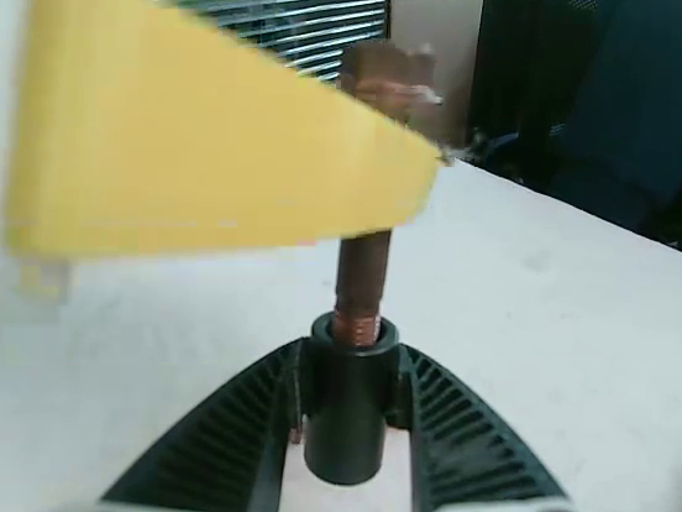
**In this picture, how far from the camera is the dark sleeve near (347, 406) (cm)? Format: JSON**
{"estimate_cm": 12.4}

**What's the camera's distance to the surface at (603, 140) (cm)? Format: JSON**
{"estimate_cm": 47.8}

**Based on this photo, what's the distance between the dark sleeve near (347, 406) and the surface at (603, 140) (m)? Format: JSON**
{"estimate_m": 0.441}

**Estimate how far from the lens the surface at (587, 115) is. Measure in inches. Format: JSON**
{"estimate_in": 19.0}

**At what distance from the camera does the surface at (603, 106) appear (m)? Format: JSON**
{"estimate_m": 0.473}

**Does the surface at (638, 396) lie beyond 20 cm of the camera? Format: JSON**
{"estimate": true}

